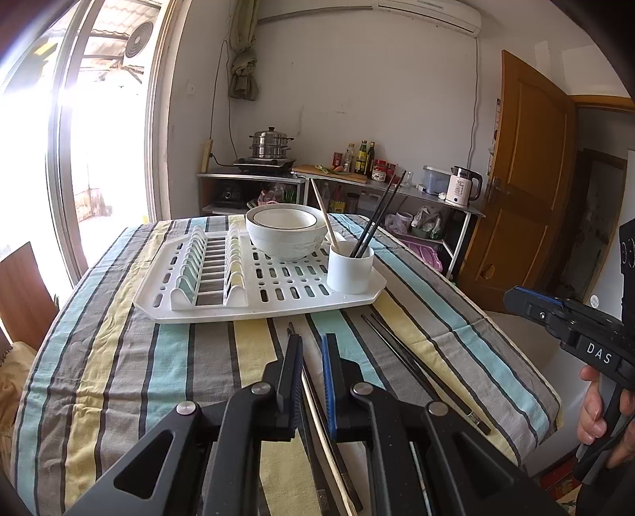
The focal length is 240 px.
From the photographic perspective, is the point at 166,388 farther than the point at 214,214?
No

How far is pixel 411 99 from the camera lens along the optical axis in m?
1.302

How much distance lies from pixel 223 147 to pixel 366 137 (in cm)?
105.0

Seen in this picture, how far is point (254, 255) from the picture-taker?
1.505 ft

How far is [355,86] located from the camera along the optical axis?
134.7 cm

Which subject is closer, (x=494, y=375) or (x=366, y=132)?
(x=494, y=375)

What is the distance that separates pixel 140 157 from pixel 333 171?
3.893ft

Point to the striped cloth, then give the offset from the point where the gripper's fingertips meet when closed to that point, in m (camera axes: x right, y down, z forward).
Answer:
[159,357], offset (-0.178, 0.057, 0.098)

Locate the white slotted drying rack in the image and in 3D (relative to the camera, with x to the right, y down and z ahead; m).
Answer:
(274, 306), at (-0.054, 0.038, 0.326)

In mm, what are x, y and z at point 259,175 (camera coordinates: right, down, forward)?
(-325, -606, 1331)

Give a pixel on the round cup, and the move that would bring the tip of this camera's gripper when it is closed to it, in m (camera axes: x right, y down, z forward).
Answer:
(350,272), offset (0.052, -0.043, 0.218)

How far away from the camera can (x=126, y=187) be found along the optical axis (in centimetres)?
127.4

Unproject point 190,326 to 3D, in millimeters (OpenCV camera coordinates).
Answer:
(-159, 63, 281)

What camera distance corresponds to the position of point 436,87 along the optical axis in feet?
3.922

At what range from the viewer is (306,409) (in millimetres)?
210

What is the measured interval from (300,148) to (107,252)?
158.2cm

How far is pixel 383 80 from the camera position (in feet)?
4.195

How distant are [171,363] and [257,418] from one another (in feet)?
0.720

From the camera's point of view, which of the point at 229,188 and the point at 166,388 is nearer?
the point at 166,388

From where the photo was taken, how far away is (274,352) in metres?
0.270
